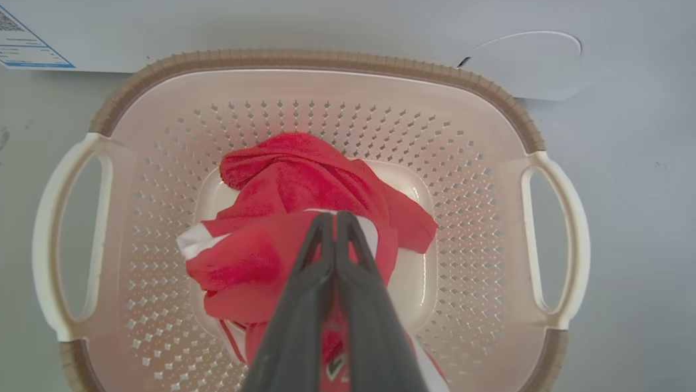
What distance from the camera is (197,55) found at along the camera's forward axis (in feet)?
0.707

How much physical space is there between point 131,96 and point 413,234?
268mm

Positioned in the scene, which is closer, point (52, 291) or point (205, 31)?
point (52, 291)

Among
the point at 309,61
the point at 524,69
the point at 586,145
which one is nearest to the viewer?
the point at 309,61

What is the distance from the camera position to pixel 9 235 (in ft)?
1.024

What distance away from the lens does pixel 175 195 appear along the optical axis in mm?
290

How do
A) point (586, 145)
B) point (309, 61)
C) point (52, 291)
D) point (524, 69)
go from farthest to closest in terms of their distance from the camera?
point (586, 145), point (524, 69), point (309, 61), point (52, 291)

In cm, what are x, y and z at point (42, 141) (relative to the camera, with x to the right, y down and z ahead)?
(-32.4, -5.8, 33.0)

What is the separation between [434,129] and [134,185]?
238 millimetres

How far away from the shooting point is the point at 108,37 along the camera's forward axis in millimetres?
270

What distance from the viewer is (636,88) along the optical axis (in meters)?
0.444

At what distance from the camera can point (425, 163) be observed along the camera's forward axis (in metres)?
0.326

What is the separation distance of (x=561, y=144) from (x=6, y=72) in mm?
652

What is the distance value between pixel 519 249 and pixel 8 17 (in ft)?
1.440

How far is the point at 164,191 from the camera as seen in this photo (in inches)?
10.73

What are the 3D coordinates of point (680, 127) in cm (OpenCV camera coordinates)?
(46.0, -9.5, 43.9)

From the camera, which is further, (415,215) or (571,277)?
(415,215)

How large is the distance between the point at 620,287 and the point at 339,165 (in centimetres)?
37.2

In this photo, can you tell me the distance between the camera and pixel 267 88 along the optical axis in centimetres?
24.5

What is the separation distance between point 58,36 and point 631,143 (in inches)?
25.47

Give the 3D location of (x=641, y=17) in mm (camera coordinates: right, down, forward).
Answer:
(221, -135, 239)

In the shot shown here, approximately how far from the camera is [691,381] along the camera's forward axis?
0.366m

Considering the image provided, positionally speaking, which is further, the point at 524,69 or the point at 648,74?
the point at 648,74
